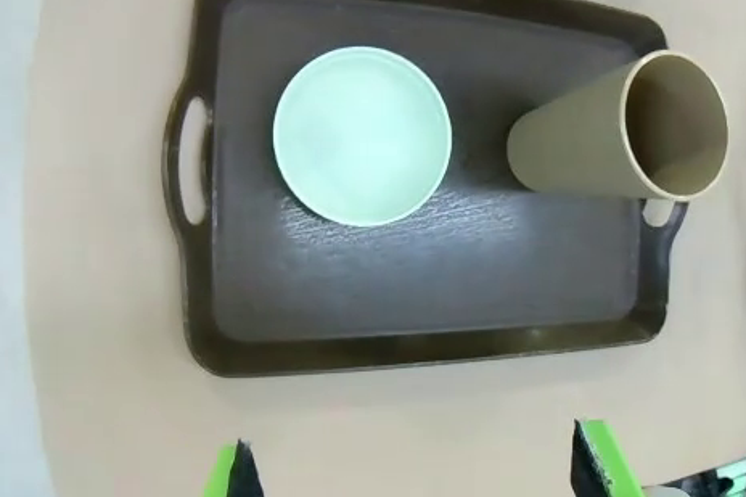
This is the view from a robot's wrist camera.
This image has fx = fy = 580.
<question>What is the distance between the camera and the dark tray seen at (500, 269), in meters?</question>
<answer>0.46</answer>
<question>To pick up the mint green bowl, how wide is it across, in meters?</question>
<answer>0.12</answer>
